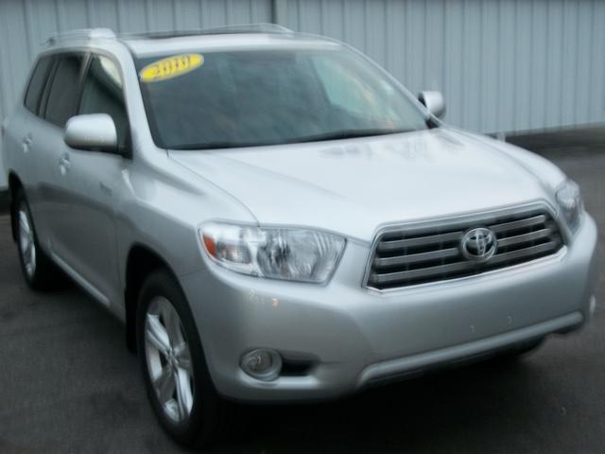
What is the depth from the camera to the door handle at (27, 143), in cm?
545.3
